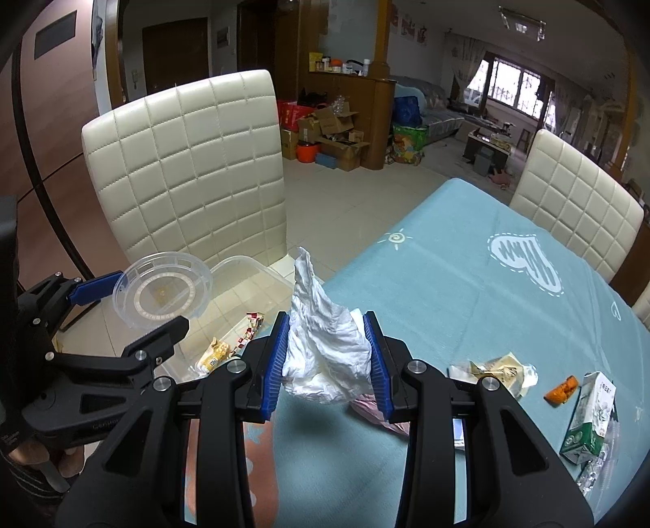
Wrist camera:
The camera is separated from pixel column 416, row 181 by 2.1 m.
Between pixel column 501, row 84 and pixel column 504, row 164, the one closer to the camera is pixel column 504, row 164.
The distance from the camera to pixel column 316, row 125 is 2.0 m.
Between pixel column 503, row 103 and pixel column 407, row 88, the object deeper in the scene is pixel column 503, row 103.
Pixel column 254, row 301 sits 0.6 m from the camera.
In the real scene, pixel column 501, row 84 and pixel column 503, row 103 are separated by 0.4 m, point to point.
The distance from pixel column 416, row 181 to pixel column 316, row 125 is 1.0 m.
